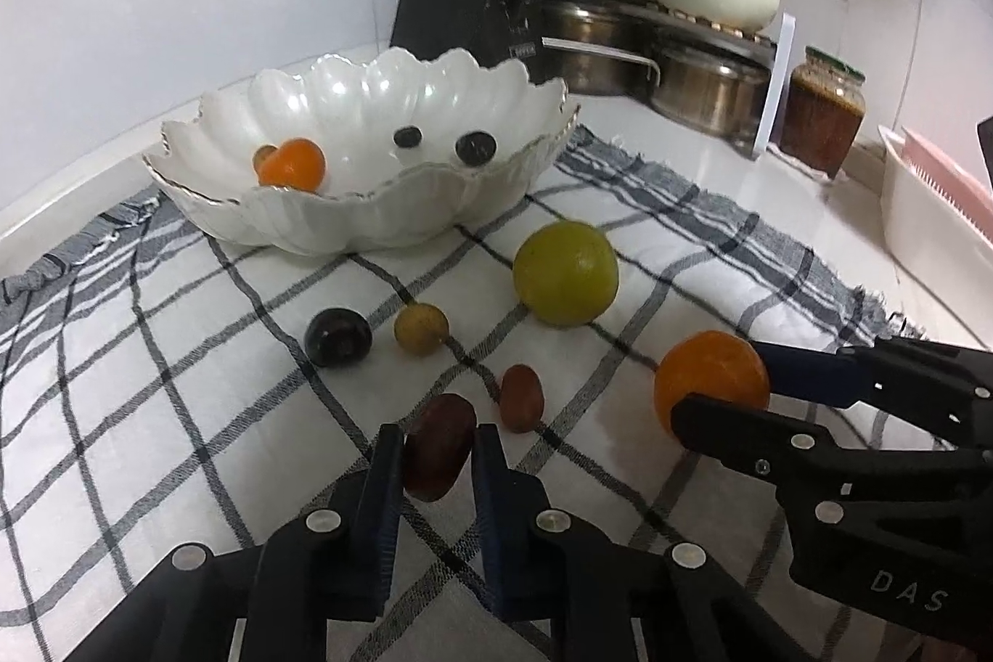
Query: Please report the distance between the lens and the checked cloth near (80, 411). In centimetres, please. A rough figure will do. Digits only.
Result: 17
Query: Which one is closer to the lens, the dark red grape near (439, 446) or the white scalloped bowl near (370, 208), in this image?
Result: dark red grape
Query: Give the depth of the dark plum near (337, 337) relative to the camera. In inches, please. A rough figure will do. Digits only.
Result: 7
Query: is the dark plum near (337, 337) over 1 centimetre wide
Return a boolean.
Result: True
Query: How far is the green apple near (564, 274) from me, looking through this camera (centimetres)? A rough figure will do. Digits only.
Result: 18
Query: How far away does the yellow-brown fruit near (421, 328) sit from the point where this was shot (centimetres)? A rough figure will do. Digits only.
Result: 19
